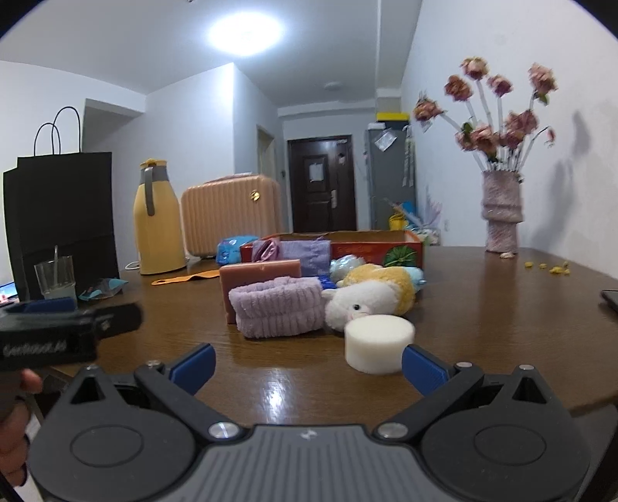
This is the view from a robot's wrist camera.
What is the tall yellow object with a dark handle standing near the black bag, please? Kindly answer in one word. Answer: Jug
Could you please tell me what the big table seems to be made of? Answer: Polished brown wood
Is the point at [232, 342] at a shallower depth than the point at [390, 120]? Answer: Yes
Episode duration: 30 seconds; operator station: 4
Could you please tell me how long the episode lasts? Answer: The episode lasts 30 seconds.
How far away from the viewer does the tabletop at [482, 309] sit, in meters? Answer: 0.33 m from the camera.
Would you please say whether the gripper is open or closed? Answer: It is open
The spot at [278, 306] vs the table at [278, 393]: is the first one farther from the camera? Answer: Yes
